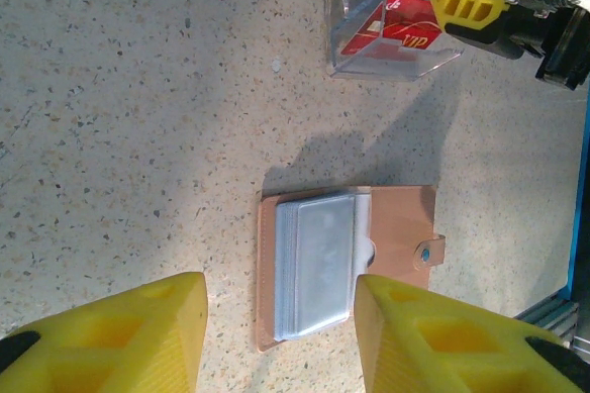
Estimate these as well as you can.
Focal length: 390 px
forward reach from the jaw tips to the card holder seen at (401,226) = 19 cm
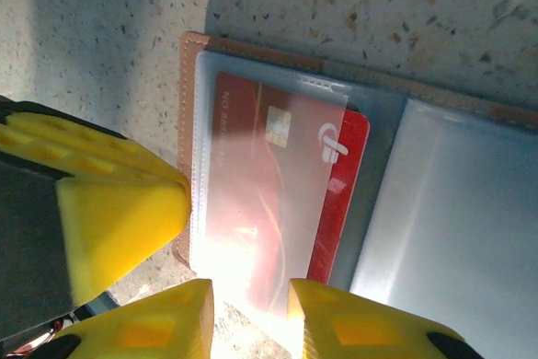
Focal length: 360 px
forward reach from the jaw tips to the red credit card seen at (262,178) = 3 cm
